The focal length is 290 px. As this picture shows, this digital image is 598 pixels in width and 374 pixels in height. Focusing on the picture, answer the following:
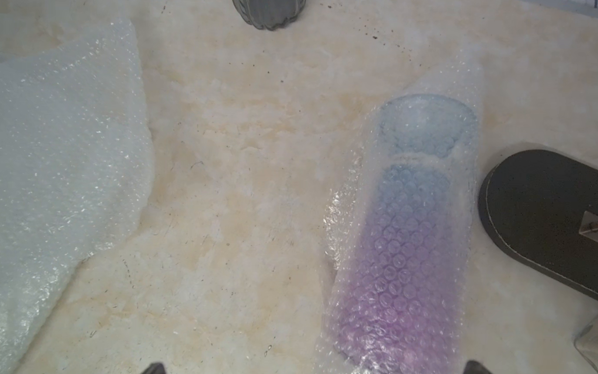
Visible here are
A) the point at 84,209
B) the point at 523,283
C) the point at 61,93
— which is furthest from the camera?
the point at 61,93

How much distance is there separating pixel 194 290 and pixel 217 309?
34mm

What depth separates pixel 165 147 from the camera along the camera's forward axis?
0.37 metres

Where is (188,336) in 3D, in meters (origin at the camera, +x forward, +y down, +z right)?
(0.314, 0.147, -0.116)

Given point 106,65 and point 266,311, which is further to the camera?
point 106,65

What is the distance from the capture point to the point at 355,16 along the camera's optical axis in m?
0.39

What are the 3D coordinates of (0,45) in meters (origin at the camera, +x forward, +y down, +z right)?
(0.452, -0.188, -0.426)

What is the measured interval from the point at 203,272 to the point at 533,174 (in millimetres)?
367

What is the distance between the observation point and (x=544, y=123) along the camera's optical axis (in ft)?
1.07

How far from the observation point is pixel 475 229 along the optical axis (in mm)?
302

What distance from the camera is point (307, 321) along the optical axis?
11.89 inches

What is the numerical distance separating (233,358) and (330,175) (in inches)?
8.17

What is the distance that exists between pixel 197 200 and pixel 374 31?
0.30 metres

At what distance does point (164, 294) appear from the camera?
328mm

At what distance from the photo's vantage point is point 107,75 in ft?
1.35

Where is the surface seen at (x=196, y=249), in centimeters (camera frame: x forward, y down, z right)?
(33.6, 6.6, -11.4)

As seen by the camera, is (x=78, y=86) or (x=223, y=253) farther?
(x=78, y=86)

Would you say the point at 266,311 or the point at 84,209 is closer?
the point at 266,311

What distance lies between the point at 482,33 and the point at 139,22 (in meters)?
0.46

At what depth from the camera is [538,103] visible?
333 millimetres

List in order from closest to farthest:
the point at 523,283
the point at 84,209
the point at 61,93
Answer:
the point at 523,283 → the point at 84,209 → the point at 61,93

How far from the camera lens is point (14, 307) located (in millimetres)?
344

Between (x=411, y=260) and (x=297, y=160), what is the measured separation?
0.18 m
